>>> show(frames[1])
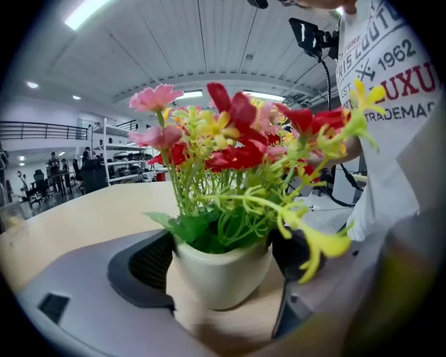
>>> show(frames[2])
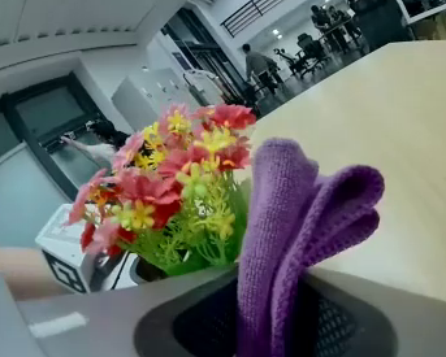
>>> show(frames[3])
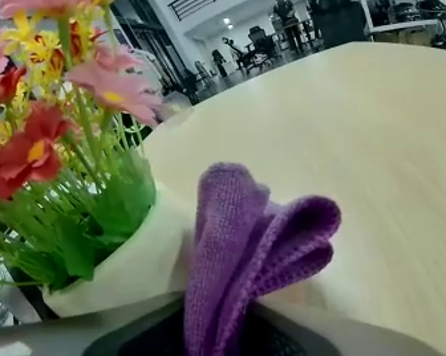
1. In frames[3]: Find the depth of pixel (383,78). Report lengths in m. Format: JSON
{"answer_m": 0.33}
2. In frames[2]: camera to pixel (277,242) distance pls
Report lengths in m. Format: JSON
{"answer_m": 0.08}
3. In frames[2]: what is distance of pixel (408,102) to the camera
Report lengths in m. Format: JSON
{"answer_m": 0.25}
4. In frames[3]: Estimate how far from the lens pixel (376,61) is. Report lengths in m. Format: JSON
{"answer_m": 0.43}
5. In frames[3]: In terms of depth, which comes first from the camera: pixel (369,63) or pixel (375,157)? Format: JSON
{"answer": "pixel (375,157)"}
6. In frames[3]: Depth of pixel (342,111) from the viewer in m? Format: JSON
{"answer_m": 0.30}
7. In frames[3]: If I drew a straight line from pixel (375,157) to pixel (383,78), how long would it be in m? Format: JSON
{"answer_m": 0.29}
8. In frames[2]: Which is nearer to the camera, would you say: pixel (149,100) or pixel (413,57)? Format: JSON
{"answer": "pixel (413,57)"}
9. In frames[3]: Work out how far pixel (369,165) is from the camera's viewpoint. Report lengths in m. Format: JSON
{"answer_m": 0.19}
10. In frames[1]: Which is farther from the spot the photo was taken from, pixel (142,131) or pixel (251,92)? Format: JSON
{"answer": "pixel (142,131)"}
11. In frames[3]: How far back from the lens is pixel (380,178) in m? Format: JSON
{"answer_m": 0.17}
